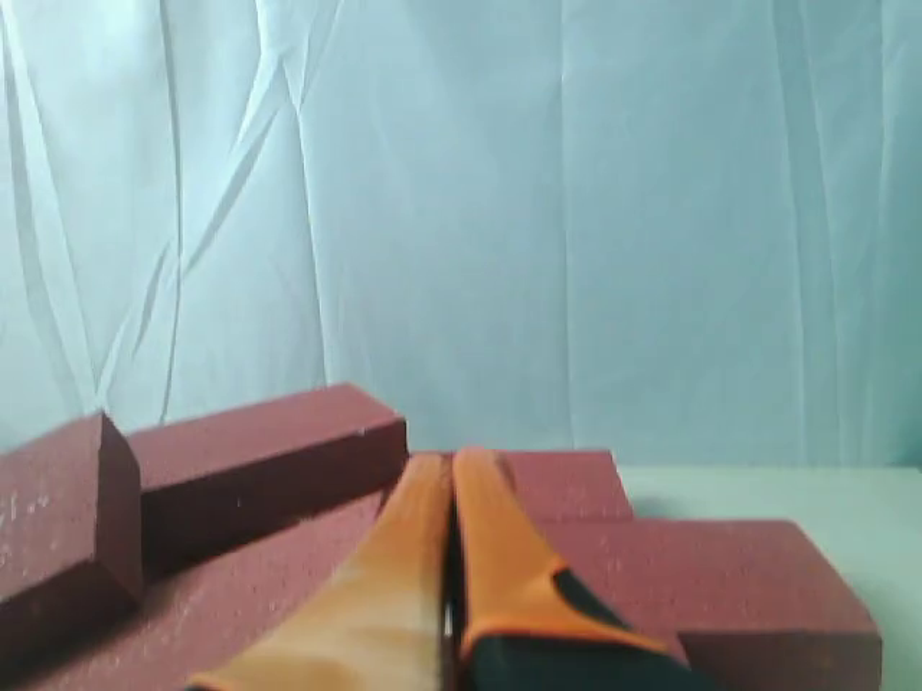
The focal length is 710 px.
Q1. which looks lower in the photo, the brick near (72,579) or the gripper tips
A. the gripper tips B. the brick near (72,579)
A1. B.

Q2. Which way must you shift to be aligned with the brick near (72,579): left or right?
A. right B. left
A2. B.

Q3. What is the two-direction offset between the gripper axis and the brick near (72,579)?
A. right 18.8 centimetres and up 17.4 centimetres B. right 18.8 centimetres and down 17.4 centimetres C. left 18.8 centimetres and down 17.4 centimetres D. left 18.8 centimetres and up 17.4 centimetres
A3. C.

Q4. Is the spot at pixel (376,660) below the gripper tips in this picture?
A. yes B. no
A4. A.

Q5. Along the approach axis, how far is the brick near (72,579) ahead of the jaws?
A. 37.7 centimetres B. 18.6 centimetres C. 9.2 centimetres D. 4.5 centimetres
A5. B.

